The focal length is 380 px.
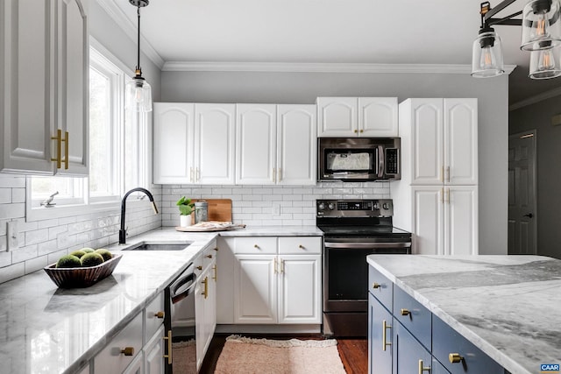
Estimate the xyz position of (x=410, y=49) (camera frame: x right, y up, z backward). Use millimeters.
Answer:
(1209, 1278, -3518)

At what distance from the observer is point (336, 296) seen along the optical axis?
3.33m

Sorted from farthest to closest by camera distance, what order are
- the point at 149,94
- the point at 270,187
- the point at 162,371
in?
the point at 270,187
the point at 149,94
the point at 162,371

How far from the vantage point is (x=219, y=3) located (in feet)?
8.68

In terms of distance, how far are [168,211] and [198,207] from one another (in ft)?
1.21

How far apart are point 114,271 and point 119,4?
74.0 inches

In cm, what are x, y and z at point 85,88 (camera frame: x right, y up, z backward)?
(-87, 44, -170)

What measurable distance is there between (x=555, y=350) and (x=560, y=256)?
16.8 ft

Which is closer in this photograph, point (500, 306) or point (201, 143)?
point (500, 306)

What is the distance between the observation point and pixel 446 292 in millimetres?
1404

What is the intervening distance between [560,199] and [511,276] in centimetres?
421

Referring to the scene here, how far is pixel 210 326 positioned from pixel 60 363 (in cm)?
221

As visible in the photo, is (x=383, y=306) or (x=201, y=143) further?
(x=201, y=143)

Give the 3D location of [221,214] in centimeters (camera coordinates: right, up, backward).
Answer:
(-61, -28, -389)

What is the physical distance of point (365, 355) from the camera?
2.99 metres

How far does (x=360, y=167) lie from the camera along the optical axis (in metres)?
3.62

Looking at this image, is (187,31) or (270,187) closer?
(187,31)

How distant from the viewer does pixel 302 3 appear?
2.64 metres

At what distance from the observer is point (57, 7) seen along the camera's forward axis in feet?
4.75

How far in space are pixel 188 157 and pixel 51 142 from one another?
2210mm

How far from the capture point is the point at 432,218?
3.43 meters

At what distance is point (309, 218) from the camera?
155 inches

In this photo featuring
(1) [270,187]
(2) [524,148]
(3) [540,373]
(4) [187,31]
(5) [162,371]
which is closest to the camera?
(3) [540,373]
